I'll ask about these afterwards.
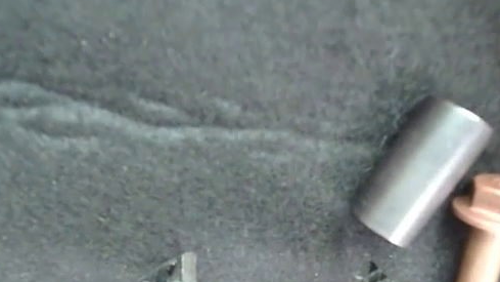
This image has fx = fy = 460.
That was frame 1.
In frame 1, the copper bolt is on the right.
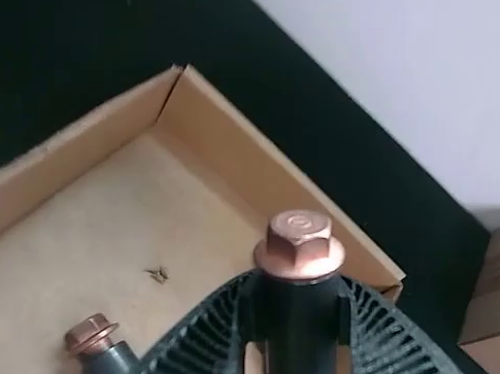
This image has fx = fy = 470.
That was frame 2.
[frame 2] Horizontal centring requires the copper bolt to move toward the right.
